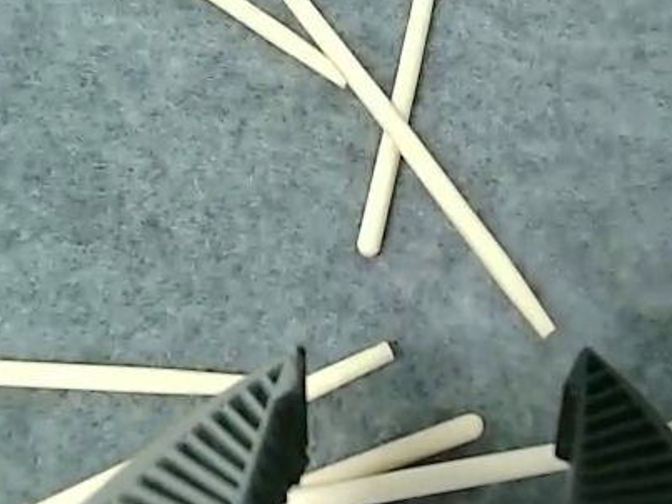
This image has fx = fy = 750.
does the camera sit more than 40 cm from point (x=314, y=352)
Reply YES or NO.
NO.
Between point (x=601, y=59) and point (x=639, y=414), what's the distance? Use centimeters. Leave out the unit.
12.2
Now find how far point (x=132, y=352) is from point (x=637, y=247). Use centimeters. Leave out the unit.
12.2
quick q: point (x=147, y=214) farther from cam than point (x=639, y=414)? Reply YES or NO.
YES.
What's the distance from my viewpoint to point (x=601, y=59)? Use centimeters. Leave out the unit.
19.8
